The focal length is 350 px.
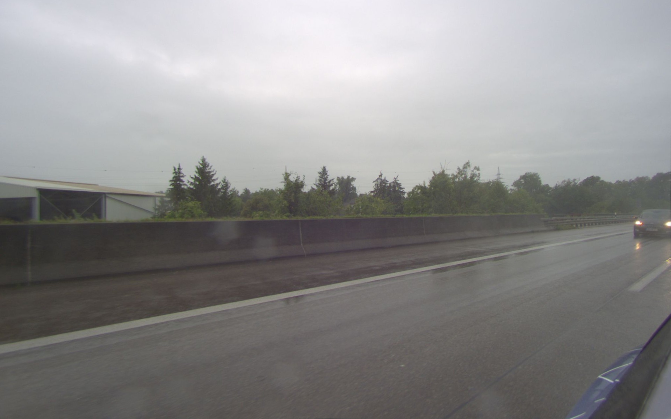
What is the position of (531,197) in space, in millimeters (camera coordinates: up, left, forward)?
(739, -19945, 34494)

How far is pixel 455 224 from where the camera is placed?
16841 millimetres

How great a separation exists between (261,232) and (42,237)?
492cm

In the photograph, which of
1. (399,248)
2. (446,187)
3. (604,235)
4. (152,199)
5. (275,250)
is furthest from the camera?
(152,199)

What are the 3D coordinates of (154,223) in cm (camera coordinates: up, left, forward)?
(-43, 426, 840)

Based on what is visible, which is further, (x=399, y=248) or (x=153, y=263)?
(x=399, y=248)

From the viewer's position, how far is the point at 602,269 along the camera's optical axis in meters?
8.51

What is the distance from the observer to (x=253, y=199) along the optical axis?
72072 mm

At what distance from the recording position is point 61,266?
7.10 m

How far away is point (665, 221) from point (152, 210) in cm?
5065

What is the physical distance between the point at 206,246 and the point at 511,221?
1826cm

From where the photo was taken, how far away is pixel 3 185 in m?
33.2

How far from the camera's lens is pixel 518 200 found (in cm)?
3404

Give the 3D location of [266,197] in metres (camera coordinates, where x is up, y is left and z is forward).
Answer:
(0.45, 3.71, 20.08)

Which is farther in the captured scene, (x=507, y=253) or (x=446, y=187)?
(x=446, y=187)

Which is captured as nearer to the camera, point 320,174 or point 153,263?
point 153,263

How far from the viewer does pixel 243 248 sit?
9.74 m

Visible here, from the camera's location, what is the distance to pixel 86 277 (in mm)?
7221

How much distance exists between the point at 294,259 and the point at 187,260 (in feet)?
10.1

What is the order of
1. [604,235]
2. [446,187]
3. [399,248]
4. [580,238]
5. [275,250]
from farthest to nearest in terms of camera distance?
1. [446,187]
2. [604,235]
3. [580,238]
4. [399,248]
5. [275,250]

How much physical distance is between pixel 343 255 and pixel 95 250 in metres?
6.67

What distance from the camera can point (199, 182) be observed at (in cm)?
4471

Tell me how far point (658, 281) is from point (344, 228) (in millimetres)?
8133
